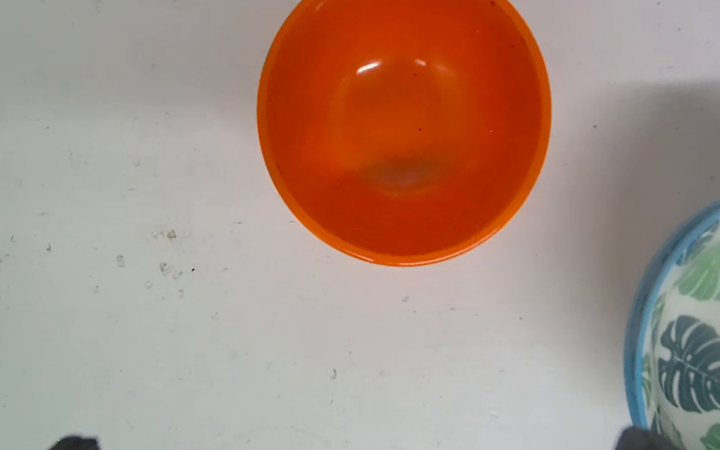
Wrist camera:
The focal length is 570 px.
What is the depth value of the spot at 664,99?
26.0 cm

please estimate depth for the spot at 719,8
25.7 cm

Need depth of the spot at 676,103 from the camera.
25.9 cm

